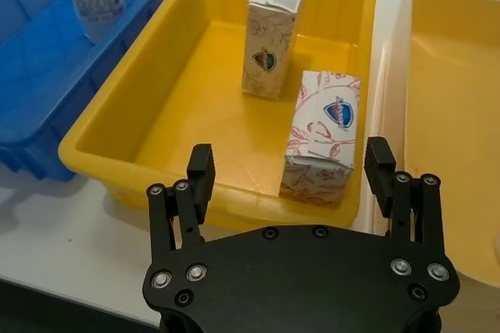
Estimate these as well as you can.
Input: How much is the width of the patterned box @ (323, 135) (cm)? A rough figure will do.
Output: 3 cm
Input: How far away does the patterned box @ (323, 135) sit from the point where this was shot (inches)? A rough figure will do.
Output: 7 in
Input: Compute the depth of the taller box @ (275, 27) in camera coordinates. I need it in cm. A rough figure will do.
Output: 25 cm
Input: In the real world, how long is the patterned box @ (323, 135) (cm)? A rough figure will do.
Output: 7 cm
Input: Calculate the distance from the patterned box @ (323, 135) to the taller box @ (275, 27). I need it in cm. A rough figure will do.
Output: 11 cm
